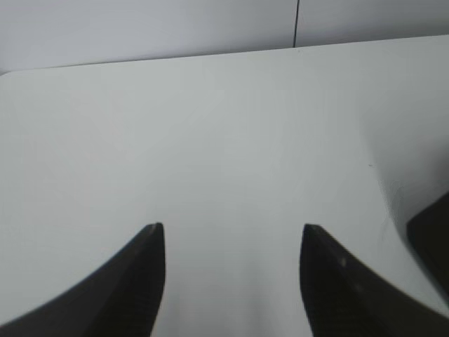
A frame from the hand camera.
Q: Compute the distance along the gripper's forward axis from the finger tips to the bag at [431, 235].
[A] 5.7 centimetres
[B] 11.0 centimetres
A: [B]
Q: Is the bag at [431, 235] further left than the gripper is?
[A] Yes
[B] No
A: [B]
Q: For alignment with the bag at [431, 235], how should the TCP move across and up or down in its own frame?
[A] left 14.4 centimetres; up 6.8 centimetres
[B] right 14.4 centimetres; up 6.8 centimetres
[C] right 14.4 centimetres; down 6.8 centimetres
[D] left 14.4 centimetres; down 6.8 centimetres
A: [C]
